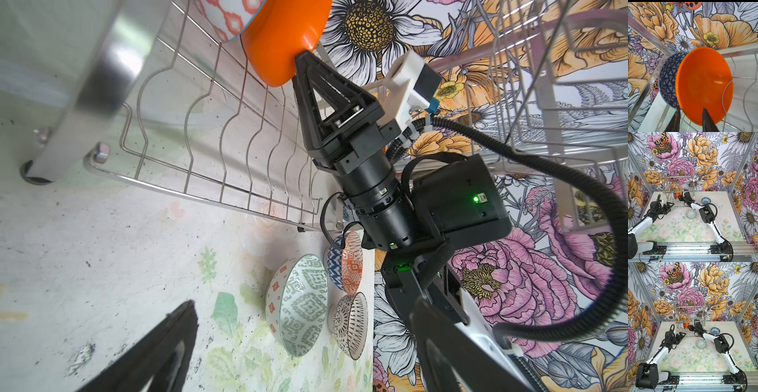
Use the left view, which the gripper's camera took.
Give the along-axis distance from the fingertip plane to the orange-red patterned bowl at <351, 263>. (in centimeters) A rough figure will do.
31 cm
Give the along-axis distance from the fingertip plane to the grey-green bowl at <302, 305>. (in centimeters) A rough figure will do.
17 cm
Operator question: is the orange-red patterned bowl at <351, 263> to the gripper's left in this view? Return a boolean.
False
